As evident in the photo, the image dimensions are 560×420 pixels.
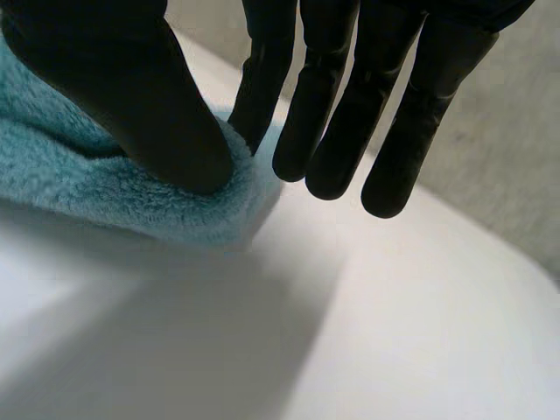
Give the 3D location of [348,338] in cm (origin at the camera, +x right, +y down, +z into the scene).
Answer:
(3.8, 6.9, 18.0)

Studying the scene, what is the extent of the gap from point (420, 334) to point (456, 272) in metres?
0.149

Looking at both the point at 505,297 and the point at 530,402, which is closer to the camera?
the point at 530,402

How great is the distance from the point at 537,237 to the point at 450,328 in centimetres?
46.0

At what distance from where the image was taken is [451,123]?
0.569m

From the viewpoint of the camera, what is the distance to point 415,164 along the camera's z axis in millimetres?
115

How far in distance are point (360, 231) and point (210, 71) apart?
0.419 m

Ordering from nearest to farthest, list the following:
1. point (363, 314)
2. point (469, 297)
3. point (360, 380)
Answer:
1. point (360, 380)
2. point (363, 314)
3. point (469, 297)

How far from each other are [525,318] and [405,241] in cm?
14.4

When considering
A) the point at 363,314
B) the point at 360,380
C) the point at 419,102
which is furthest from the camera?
the point at 363,314

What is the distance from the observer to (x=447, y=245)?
1.305ft

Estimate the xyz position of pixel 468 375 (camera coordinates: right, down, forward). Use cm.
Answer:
(11.5, 10.1, 20.5)

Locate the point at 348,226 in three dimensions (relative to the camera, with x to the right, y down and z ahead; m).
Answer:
(0.060, 0.016, 0.287)

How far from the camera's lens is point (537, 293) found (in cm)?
43.0

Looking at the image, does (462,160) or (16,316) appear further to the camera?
(462,160)

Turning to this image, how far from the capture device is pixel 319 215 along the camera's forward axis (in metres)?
0.276

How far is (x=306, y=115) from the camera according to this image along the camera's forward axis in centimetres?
13.9

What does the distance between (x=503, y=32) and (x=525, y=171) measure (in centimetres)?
21.5

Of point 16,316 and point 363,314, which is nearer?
point 16,316

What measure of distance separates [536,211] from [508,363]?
426 mm

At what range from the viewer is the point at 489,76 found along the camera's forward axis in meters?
0.530

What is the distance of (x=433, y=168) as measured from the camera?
59.9cm

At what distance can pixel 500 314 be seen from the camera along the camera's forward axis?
12.05 inches
